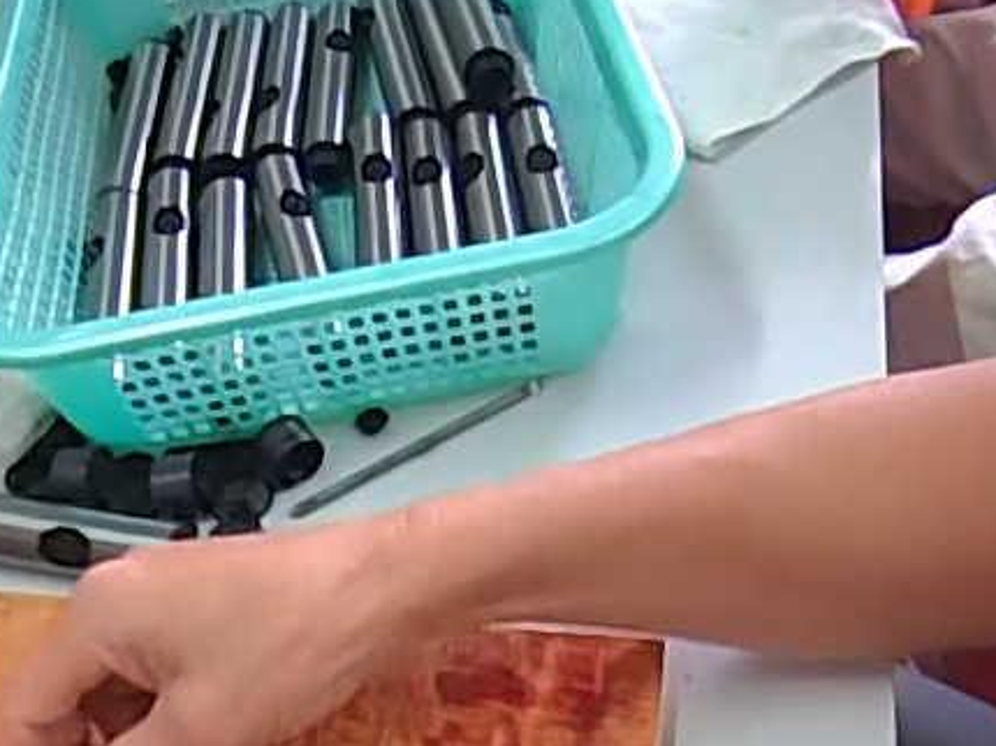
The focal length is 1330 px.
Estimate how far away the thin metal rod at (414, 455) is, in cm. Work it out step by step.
Edges: (289, 515), (541, 384)
Real size ≈ 11.9 cm
Size in the image = sqrt((541 - 289)^2 + (515 - 384)^2) = 284 px
Distance = focal length * real size / size in the image = 1330 * 11.9 / 284 = 55.7 cm
